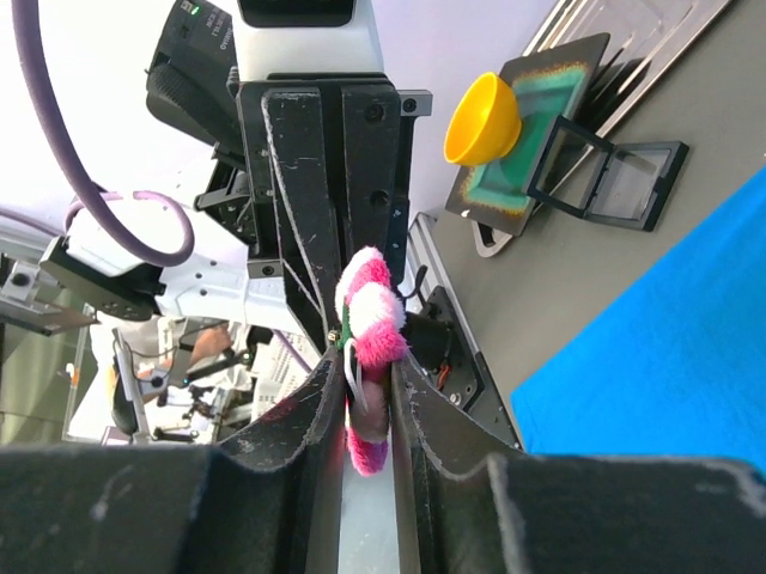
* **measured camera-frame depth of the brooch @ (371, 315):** 12 centimetres
